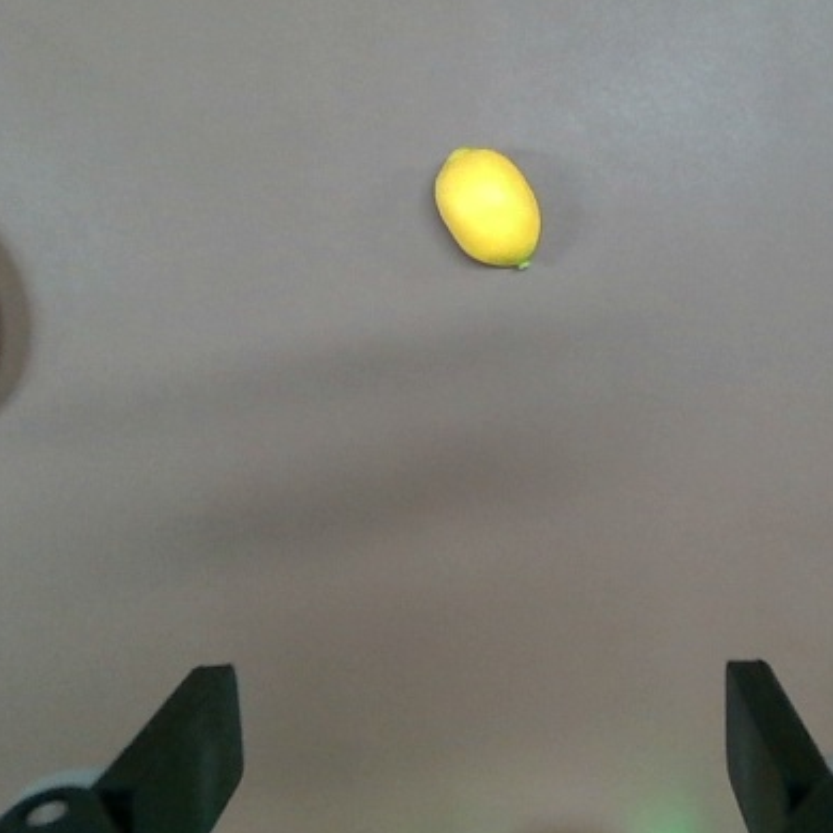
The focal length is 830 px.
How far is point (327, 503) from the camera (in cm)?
65.3
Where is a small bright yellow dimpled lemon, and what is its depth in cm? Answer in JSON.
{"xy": [483, 197], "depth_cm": 55.0}
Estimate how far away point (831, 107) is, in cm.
58.9
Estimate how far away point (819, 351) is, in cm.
62.5
